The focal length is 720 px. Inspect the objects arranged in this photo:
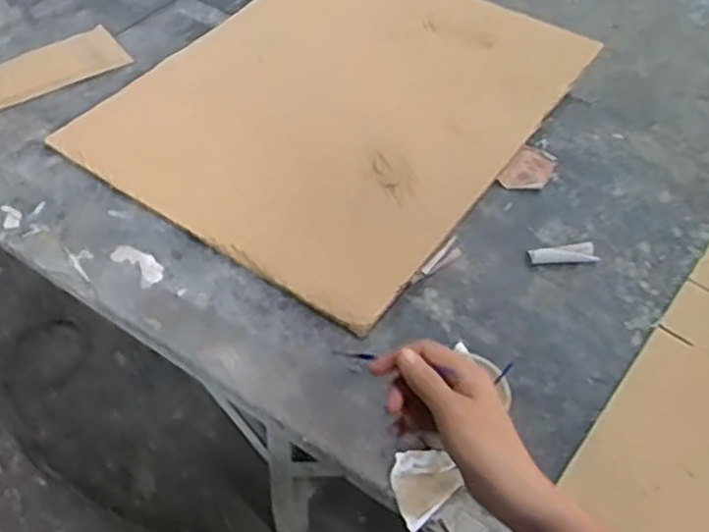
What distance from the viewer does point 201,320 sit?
1128 mm

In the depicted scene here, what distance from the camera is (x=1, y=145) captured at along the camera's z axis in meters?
1.346

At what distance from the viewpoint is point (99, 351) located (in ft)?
5.911

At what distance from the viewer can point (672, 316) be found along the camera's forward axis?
3.784ft

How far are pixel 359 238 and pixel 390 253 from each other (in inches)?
2.46

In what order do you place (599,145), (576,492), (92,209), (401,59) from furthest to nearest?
(401,59) > (599,145) > (92,209) > (576,492)

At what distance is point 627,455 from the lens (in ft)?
3.224

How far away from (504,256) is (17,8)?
1.238 metres

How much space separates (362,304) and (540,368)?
11.62 inches

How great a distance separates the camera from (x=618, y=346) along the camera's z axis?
1118 millimetres

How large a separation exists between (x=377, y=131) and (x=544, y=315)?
49.8 cm

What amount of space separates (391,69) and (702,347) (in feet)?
2.751

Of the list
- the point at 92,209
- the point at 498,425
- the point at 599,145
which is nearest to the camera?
the point at 498,425

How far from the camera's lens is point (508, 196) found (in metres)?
1.299

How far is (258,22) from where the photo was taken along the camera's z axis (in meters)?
1.629

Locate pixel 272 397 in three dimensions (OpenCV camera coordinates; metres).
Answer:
(-0.119, 0.190, 1.041)

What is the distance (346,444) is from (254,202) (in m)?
0.475

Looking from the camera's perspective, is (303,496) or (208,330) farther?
(303,496)

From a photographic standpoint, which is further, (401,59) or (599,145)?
(401,59)

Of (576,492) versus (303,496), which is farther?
(303,496)

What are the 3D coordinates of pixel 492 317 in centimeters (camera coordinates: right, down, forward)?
(22.1, 8.3, 115.4)

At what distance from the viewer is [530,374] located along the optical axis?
1.078 m

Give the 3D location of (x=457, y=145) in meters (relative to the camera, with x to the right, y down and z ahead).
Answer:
(0.195, -0.228, 1.366)
